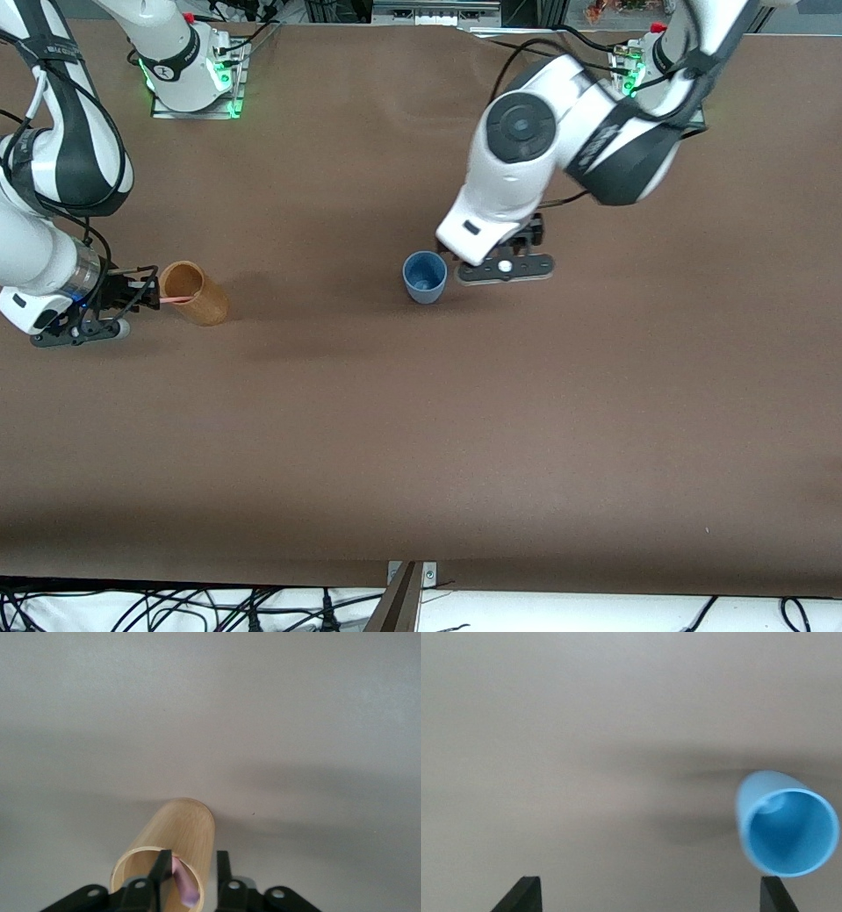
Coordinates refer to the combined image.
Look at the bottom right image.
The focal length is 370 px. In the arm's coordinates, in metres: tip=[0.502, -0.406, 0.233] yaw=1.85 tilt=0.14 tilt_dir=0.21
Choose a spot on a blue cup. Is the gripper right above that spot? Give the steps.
Blue cup: at (788, 832)
Where the gripper would land: (667, 750)
Error right in the image ~ 0.118 m
Error up in the image ~ -0.071 m
Image right, in the arm's axes = (cos(yaw), sin(yaw)) = (cos(1.85), sin(1.85)) = (-0.276, 0.961)
Image up, in the arm's axes = (-sin(yaw), cos(yaw)) = (-0.961, -0.276)
Move = error right * image right + error up * image up = 0.118 * (-0.276, 0.961) + (-0.071) * (-0.961, -0.276) = (0.036, 0.133) m
New position = tip + move = (0.502, -0.406) + (0.036, 0.133) = (0.538, -0.273) m
Length of the move = sqrt(0.036**2 + 0.133**2) = 0.138 m
Lined up (within 0.02 m)? 0.138 >= 0.02, so no
